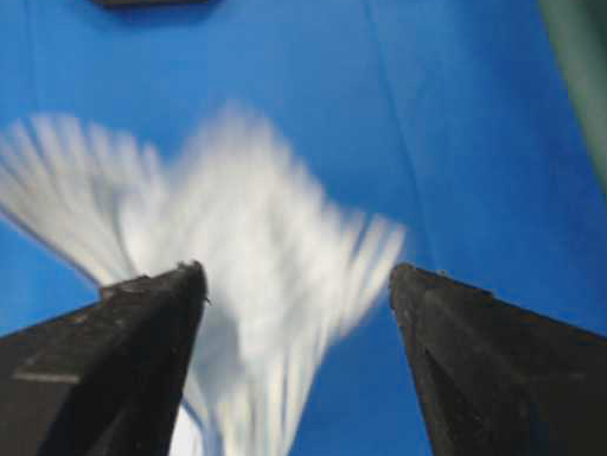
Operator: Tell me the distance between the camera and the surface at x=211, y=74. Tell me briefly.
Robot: The depth is 61.2 cm.
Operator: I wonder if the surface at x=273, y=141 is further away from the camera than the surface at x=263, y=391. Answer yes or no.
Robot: Yes
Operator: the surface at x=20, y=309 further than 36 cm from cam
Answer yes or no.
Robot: Yes
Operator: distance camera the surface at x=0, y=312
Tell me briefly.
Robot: Roughly 51.8 cm.
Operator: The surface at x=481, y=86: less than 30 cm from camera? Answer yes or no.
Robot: No
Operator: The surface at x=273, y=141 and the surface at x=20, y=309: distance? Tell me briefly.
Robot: Best guess: 22.1 cm.
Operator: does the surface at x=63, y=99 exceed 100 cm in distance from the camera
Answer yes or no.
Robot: No
